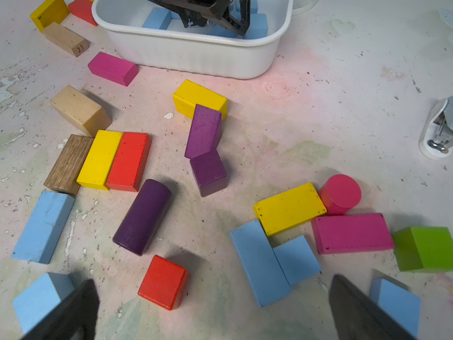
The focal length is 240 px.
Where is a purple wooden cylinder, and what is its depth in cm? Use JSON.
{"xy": [141, 222], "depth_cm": 21.4}
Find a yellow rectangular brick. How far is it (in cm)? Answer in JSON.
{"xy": [294, 207], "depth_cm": 22.6}
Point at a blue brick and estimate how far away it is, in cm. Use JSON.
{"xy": [40, 235], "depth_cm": 22.6}
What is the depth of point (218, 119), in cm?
25.6
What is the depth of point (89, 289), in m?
0.089
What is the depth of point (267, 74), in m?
0.325
